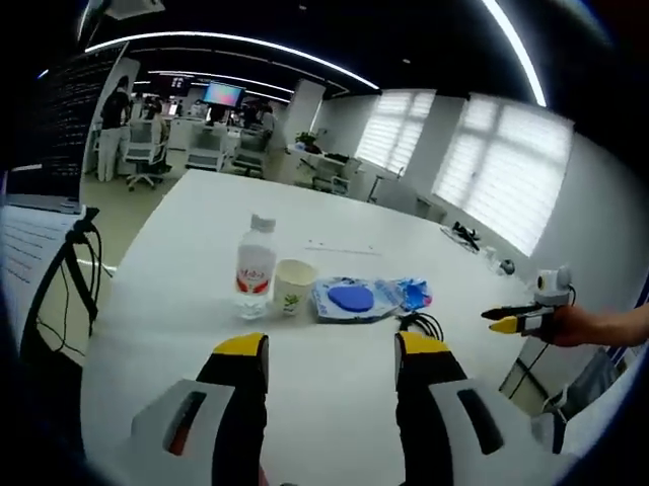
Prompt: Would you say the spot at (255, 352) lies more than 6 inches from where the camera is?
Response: no

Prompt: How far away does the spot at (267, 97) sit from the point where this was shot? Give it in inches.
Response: The range from the camera to the spot at (267, 97) is 203.2 inches.

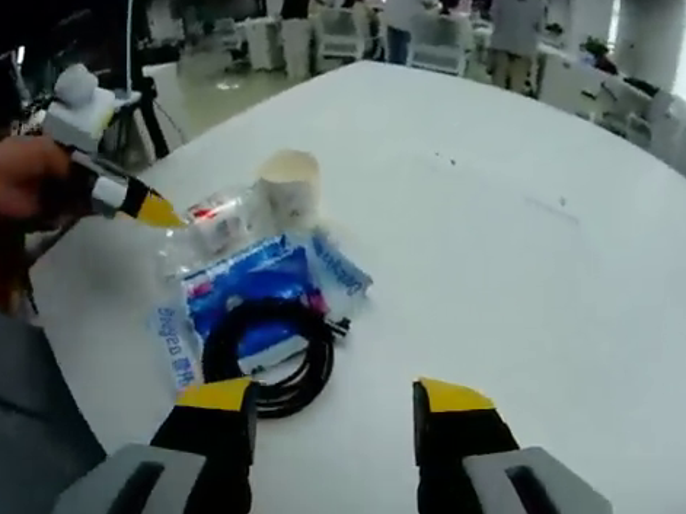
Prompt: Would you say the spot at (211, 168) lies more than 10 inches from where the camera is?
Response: yes

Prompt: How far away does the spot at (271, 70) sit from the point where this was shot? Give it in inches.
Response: The range from the camera to the spot at (271, 70) is 134.9 inches.

